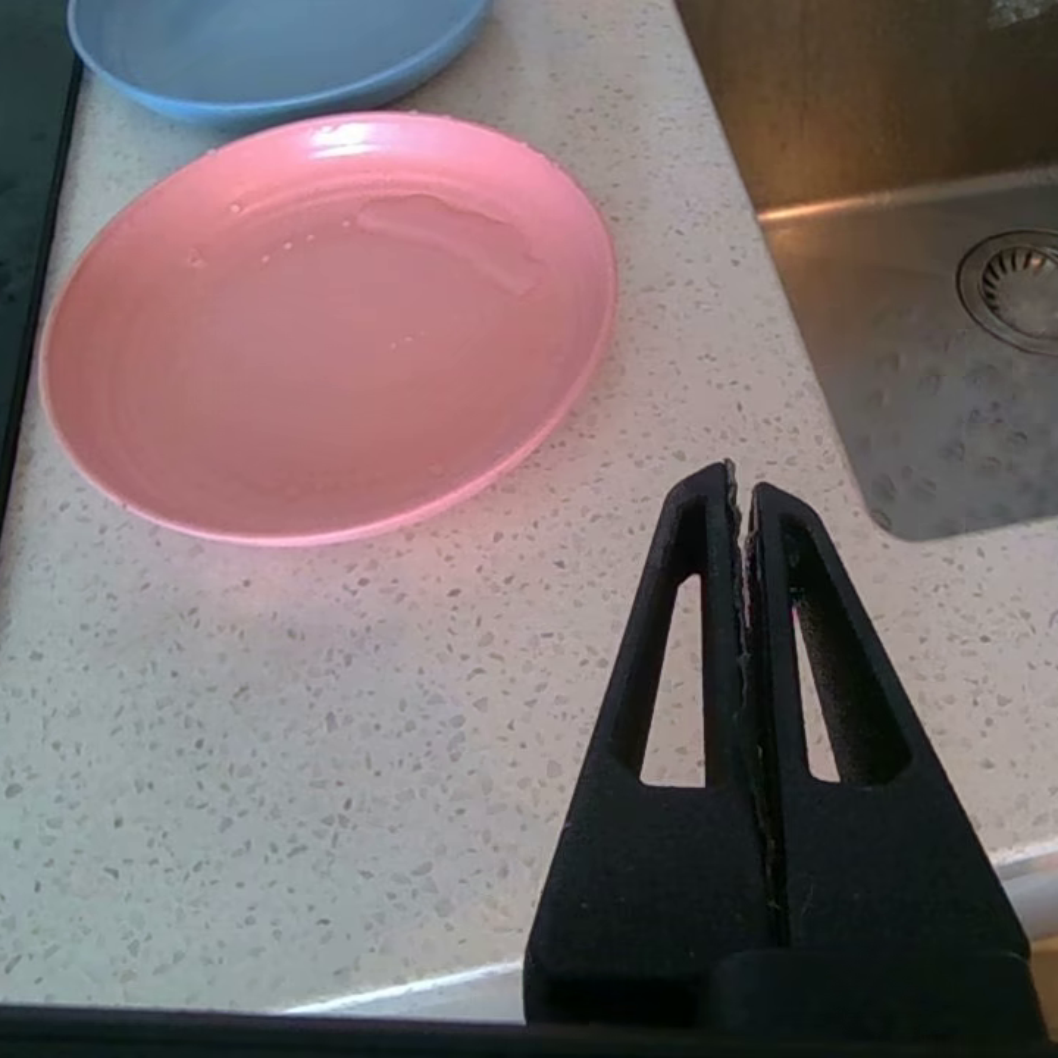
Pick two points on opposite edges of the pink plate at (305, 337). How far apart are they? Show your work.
Physical size ≈ 20.3 cm
Edges: (55, 425), (607, 233)
Size in the image = √((607 − 55)² + (425 − 233)²) = 584 px
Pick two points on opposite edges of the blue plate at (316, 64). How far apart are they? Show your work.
Physical size ≈ 15.8 cm
Edges: (87, 64), (445, 64)
Size in the image = 445 − 87 = 358 px
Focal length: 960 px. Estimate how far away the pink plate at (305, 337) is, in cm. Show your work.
Depth = focal length × physical size ÷ size in the image = 960 × 20.3 ÷ 584 = 33.4 cm
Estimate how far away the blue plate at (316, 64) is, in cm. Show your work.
Depth = focal length × physical size ÷ size in the image = 960 × 15.8 ÷ 358 = 42.4 cm
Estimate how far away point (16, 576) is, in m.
0.31
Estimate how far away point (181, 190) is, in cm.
38.0
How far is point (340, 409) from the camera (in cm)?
34.8
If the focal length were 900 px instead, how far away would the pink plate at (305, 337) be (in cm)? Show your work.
Depth = focal length × physical size ÷ size in the image = 900 × 20.3 ÷ 584 = 31.3 cm
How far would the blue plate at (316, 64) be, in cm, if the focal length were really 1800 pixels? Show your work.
Depth = focal length × physical size ÷ size in the image = 1800 × 15.8 ÷ 358 = 79.4 cm
